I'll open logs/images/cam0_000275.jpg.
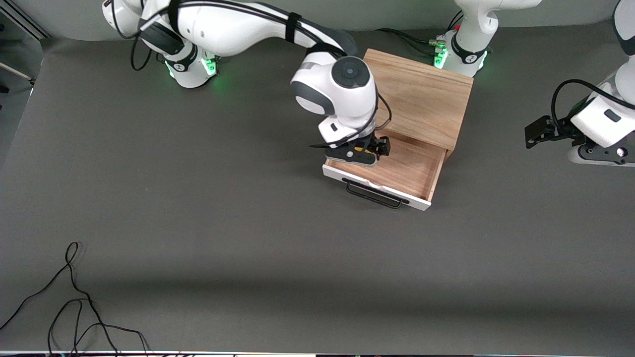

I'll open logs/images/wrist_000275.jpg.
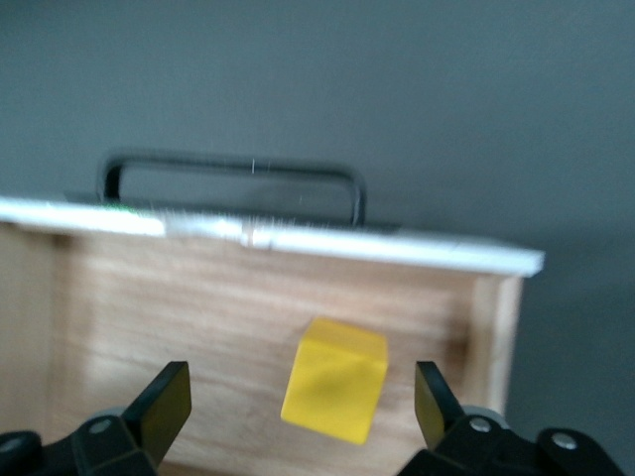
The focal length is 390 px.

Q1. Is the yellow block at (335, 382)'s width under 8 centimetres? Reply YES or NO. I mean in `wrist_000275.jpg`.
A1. YES.

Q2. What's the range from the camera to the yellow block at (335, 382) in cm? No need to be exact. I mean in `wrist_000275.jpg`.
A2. Around 20 centimetres.

